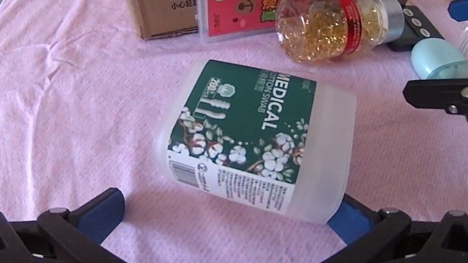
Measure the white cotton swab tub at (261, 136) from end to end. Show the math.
Real size: about 8.0 cm
Edges: (169, 110), (349, 163)
Apparent size = sqrt((349 - 169)^2 + (163 - 110)^2) = 188 px
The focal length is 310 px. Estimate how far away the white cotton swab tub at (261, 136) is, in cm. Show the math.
Depth = focal length * real size / apparent size = 310 * 8.0 / 188 = 13.2 cm
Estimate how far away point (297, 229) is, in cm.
14.2
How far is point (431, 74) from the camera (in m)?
0.19
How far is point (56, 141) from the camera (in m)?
0.17
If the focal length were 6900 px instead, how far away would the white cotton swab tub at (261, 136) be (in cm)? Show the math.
Depth = focal length * real size / apparent size = 6900 * 8.0 / 188 = 293.6 cm
